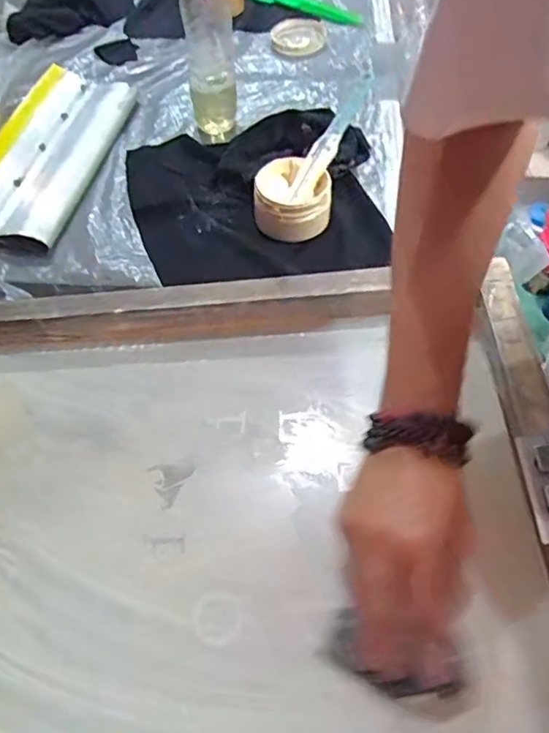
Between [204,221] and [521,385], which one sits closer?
[521,385]

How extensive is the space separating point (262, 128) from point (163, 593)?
0.616m

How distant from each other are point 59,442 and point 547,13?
1.536ft

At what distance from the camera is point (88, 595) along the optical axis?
1.454 ft

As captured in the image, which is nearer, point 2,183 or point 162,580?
point 162,580

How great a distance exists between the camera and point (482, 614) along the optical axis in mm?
405

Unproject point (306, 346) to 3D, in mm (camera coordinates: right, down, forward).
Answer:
(29, -19, 563)

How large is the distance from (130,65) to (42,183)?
0.340 m

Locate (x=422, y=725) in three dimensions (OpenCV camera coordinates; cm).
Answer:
(9.5, 23.1, 38.1)

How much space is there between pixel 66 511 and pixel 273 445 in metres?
0.187

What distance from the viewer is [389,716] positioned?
1.265ft

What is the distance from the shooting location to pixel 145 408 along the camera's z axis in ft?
1.762

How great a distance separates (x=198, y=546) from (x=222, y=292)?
0.787ft

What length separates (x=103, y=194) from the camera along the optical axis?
77.2 centimetres

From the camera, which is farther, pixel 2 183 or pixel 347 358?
pixel 2 183

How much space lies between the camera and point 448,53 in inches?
12.32

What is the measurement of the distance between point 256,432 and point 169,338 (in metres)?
0.142

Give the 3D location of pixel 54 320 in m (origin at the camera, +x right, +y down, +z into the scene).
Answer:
(-0.227, -0.048, 0.581)

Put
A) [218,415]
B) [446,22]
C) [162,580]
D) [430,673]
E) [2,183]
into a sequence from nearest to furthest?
1. [446,22]
2. [430,673]
3. [162,580]
4. [218,415]
5. [2,183]

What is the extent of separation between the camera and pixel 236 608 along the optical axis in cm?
43.2

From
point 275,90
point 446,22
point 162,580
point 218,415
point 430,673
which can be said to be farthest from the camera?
point 275,90

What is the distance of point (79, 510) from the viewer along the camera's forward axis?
19.15 inches

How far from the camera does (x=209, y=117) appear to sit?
836 millimetres
